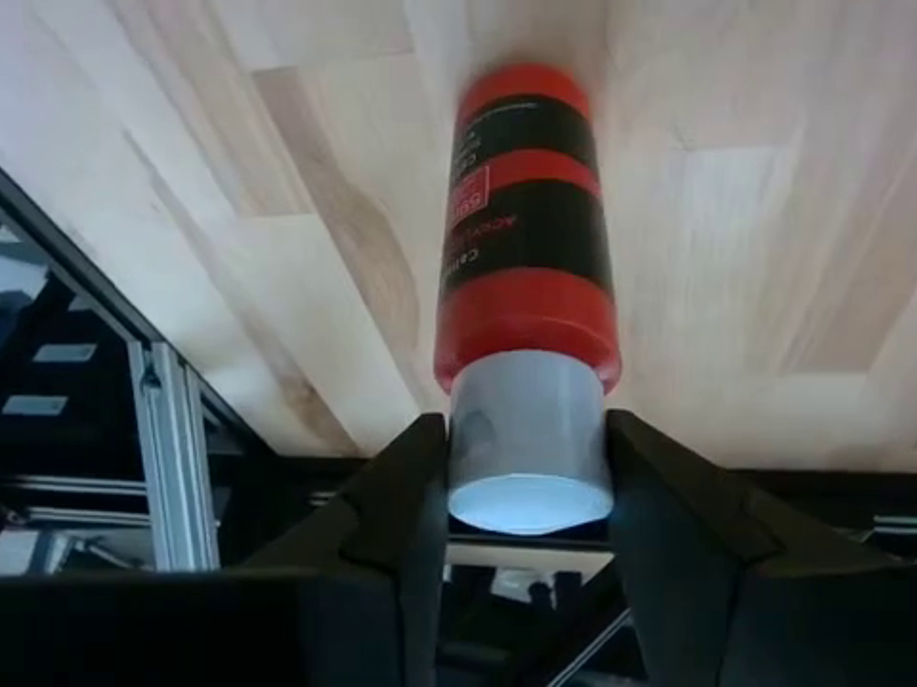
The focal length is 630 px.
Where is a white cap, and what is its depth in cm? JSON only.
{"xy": [530, 487], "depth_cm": 9.0}
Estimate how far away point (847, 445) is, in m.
0.264
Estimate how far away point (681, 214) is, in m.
0.174
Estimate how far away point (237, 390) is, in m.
0.291
